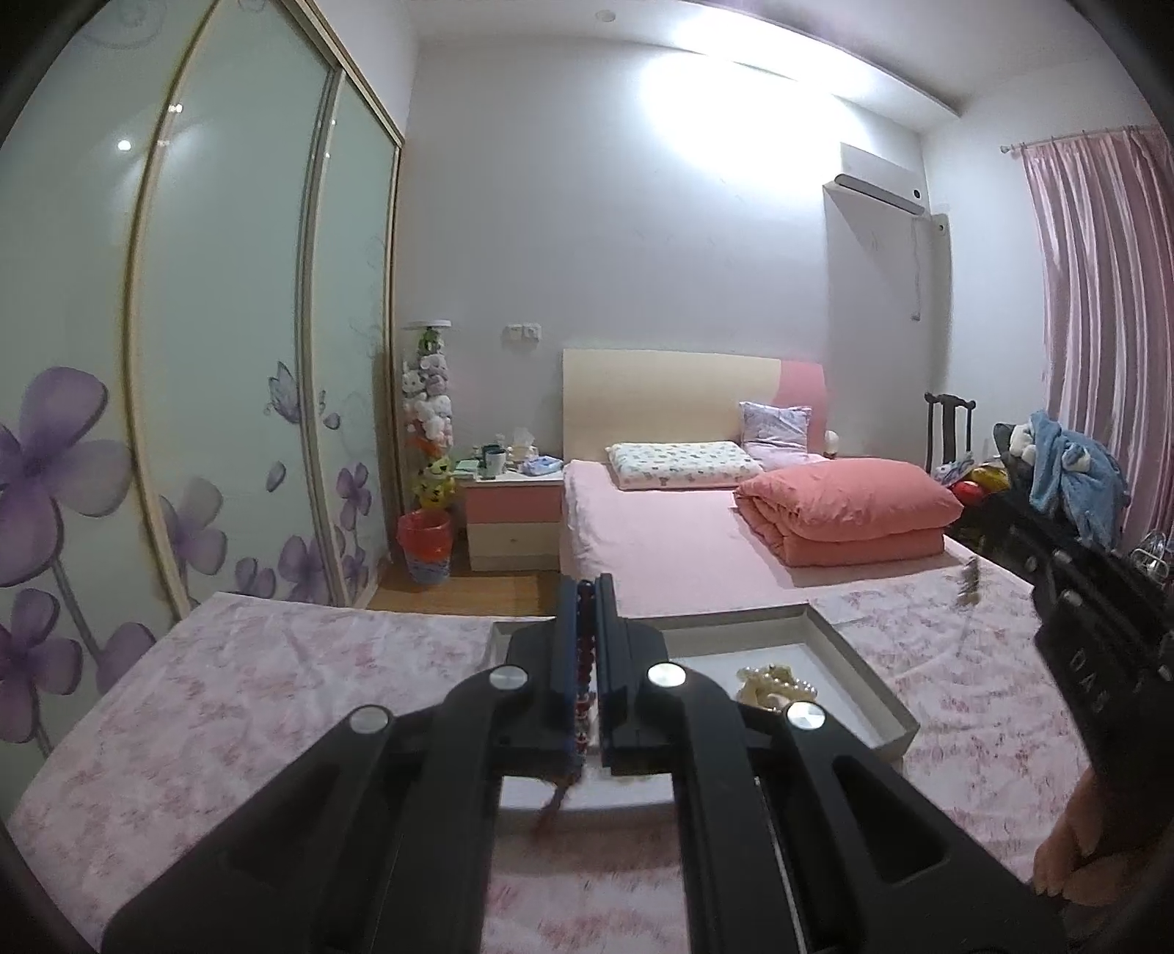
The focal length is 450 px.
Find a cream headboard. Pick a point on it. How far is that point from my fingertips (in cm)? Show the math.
Where the fingertips would meet: at (585, 596), depth: about 13.1 cm
Cream headboard: at (617, 395), depth: about 222.3 cm
Ahead = object depth - fingertip depth = 222.3 - 13.1 = 209.2 cm
Right of the fingertips: about 15.4 cm
Down from the fingertips: about -44.8 cm
Straight-line distance = sqrt(ahead^2 + right^2 + down^2) = sqrt(209.2^2 + 15.4^2 + (-44.8)^2) = 214.5 cm
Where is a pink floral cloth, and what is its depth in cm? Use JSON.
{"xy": [246, 680], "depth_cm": 30.9}
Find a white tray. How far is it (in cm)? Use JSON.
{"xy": [715, 643], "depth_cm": 41.4}
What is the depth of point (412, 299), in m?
2.074
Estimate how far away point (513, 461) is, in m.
2.146
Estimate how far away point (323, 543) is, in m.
1.435
